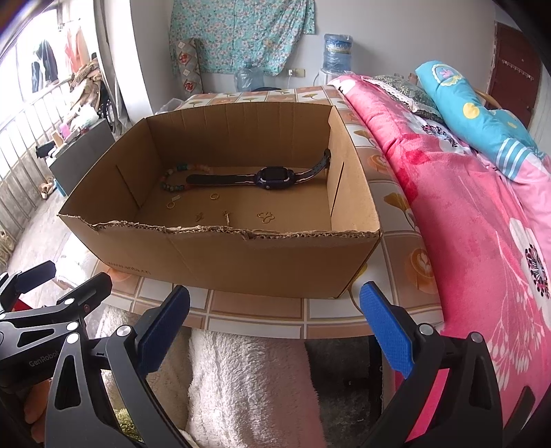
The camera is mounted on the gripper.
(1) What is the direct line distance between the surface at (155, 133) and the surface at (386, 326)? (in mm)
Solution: approx. 394 mm
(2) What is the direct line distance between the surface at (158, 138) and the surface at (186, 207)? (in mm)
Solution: approx. 147 mm
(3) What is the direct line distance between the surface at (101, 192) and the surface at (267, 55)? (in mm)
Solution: approx. 1995 mm
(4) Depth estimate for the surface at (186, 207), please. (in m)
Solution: approx. 0.292 m
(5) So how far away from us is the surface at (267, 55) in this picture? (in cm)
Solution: approx. 146.6 cm
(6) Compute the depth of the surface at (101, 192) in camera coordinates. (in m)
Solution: approx. 0.207 m
